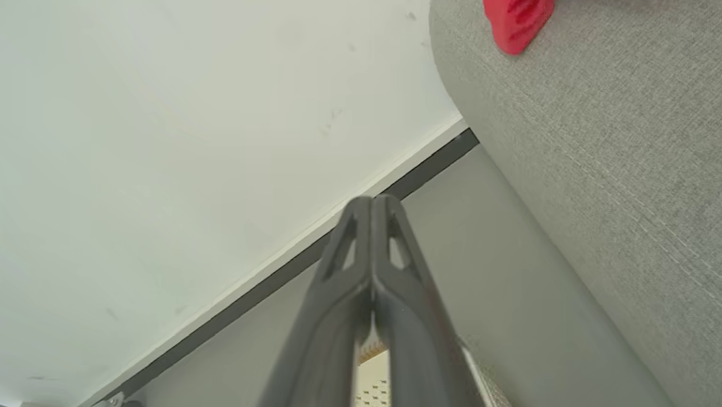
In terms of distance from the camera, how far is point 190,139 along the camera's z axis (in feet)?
2.264

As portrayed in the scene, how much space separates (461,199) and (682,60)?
0.528 m

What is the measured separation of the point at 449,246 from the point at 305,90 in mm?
318

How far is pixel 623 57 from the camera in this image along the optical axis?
229mm

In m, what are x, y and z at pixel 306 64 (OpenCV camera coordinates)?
(-0.076, -0.195, 0.642)

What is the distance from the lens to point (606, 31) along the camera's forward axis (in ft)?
0.797

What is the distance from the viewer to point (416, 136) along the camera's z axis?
0.736 meters

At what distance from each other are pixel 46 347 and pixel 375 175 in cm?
73.8

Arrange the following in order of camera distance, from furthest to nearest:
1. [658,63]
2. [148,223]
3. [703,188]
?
[148,223]
[658,63]
[703,188]

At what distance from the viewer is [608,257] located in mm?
238

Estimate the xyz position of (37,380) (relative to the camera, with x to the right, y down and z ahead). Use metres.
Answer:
(-0.675, 0.370, 0.969)

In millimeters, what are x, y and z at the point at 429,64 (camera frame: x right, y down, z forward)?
(101, -205, 662)

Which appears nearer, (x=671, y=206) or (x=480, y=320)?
(x=671, y=206)

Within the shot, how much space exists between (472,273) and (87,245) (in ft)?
2.078

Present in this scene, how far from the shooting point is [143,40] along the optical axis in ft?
1.960

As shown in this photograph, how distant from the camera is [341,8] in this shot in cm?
60.2

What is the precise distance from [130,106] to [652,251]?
25.86 inches

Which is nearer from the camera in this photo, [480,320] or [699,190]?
[699,190]

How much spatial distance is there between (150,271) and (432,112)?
1.875 feet

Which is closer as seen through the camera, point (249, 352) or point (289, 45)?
point (289, 45)

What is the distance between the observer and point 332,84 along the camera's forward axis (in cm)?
66.6

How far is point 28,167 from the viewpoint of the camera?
684 mm

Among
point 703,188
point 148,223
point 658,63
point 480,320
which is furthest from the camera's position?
point 148,223
